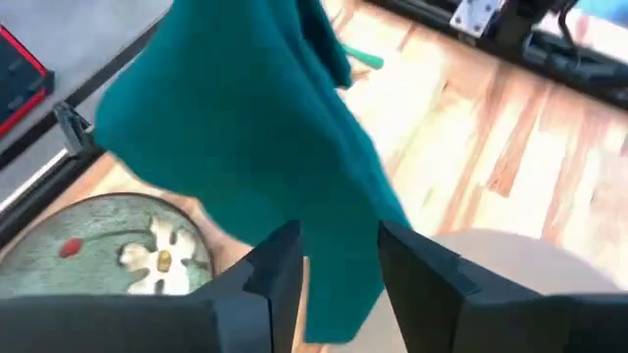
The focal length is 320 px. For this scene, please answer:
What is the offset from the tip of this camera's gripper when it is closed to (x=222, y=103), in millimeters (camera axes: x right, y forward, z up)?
(-47, 15, 49)

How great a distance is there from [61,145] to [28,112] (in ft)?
0.78

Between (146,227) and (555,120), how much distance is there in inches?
21.27

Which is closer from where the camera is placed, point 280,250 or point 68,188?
point 280,250

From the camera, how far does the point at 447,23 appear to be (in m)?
0.48

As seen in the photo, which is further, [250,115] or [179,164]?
[179,164]

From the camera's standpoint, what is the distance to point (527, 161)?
0.41 metres

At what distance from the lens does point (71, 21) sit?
1.58m

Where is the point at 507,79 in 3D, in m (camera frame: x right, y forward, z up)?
(0.281, 0.463, 0.147)

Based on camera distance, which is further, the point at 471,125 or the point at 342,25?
the point at 342,25

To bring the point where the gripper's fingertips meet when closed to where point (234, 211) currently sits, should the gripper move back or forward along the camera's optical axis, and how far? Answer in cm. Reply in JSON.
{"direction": "forward", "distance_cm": 6.3}

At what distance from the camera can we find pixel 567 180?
0.40 m

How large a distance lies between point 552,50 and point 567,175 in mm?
198

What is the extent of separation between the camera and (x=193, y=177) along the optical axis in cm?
16.0

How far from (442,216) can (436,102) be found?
0.17 m

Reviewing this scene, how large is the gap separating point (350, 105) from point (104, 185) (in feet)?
1.05

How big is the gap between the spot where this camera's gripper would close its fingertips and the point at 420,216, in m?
0.28

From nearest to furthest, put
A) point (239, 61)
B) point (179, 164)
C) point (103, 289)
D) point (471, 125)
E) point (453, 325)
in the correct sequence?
point (453, 325)
point (239, 61)
point (179, 164)
point (103, 289)
point (471, 125)

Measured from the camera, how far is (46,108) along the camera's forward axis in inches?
53.39

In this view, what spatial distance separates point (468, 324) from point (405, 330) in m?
0.03

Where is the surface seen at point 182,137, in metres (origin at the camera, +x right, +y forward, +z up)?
(-0.060, 0.142, 0.019)

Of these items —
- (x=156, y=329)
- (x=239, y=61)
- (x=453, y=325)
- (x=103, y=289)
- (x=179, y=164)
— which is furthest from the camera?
(x=103, y=289)

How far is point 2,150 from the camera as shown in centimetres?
126.1

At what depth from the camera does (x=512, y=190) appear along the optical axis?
38.9 centimetres

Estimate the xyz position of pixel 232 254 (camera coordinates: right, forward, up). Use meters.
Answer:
(-0.091, 0.342, -0.081)

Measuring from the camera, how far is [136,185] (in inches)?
14.56

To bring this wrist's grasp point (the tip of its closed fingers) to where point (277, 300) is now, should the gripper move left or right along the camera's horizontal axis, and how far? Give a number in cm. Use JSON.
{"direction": "left", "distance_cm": 1.8}
